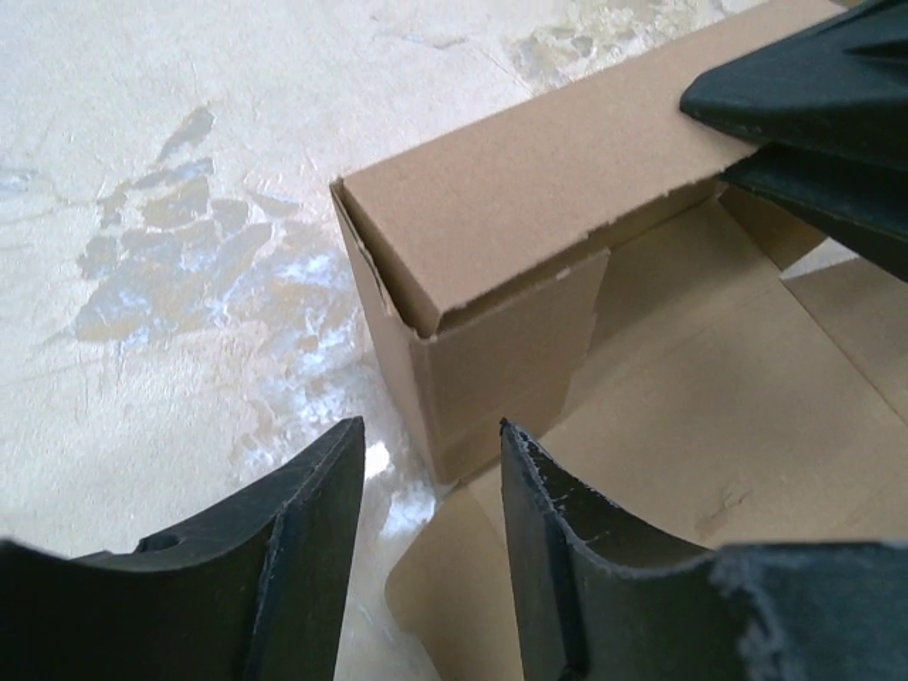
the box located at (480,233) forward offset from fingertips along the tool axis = 0.02 m
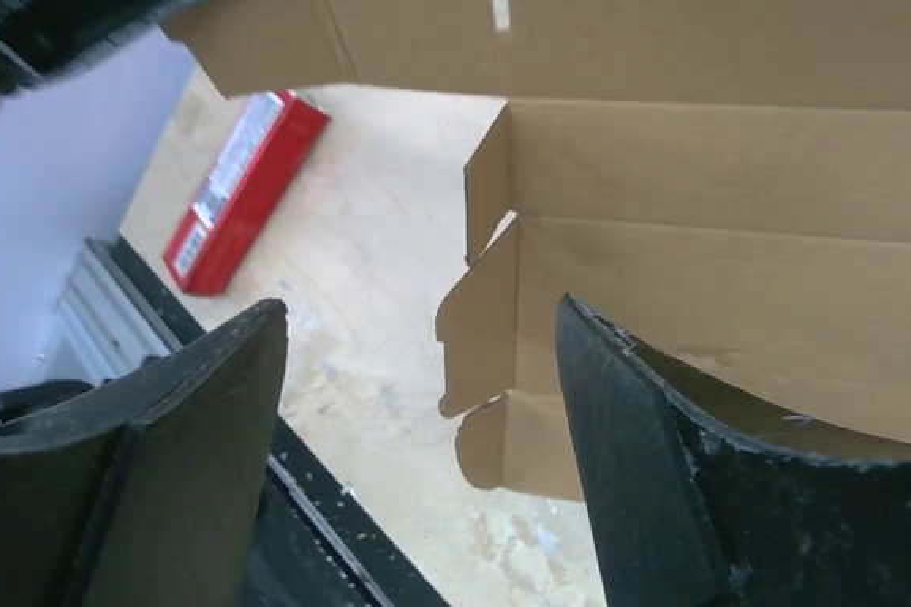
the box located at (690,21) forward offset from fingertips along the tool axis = 0.06 m
